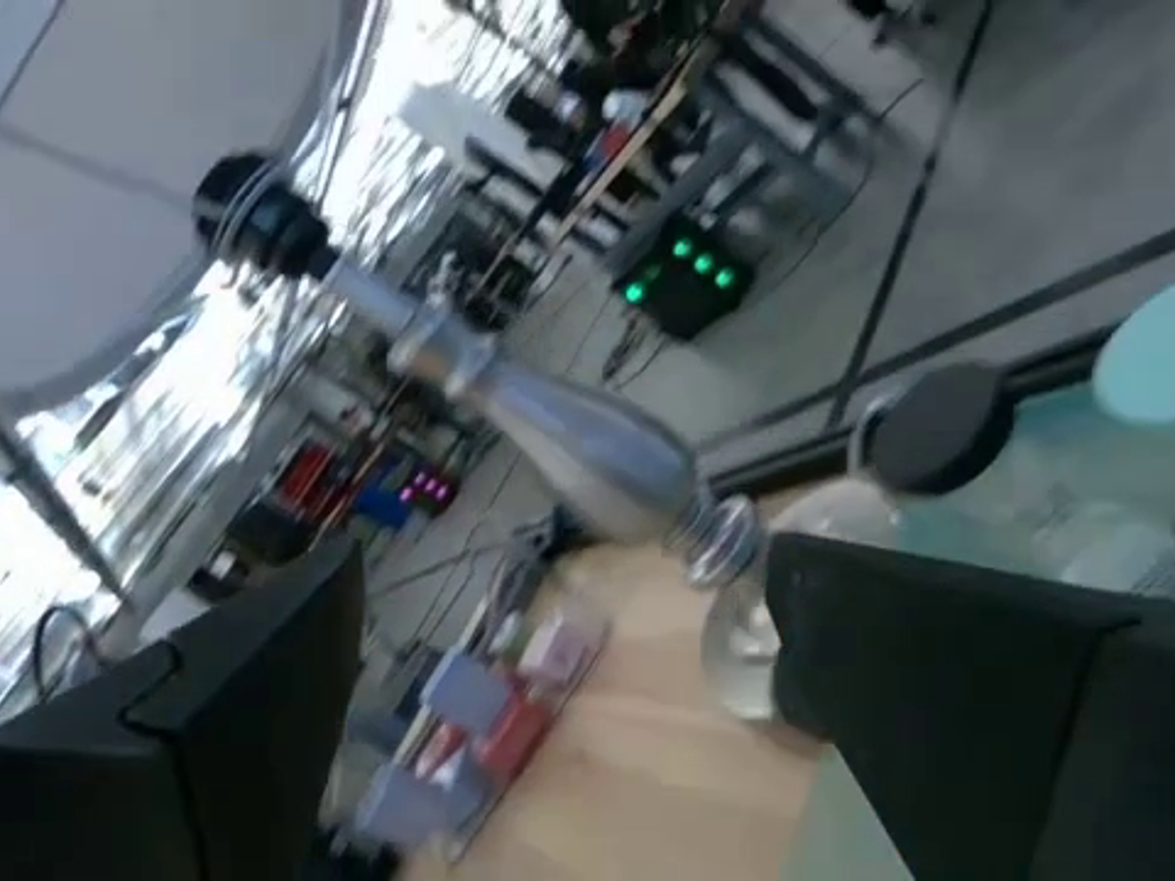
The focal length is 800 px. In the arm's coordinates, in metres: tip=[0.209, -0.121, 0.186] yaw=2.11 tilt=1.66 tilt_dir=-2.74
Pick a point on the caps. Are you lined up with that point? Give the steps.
Caps: at (938, 427)
Going straight down, the gripper lands: below the image
Offset right in the image ≈ 0.066 m
Offset up in the image ≈ 0.125 m
Image right, in the arm's axes = (cos(yaw), sin(yaw)) = (cos(2.11), sin(2.11)) = (-0.513, 0.858)
Image up, in the arm's axes = (-sin(yaw), cos(yaw)) = (-0.858, -0.513)
Move = offset right * image right + offset up * image up = 0.066 * (-0.513, 0.858) + 0.125 * (-0.858, -0.513) = (-0.141, -0.007) m
Target = tip + move = (0.209, -0.121) + (-0.141, -0.007) = (0.068, -0.128) m
Distance to move = sqrt((-0.141)^2 + (-0.007)^2) = 0.141 m
Lined up (within 0.02 m)? 0.141 >= 0.02, so no
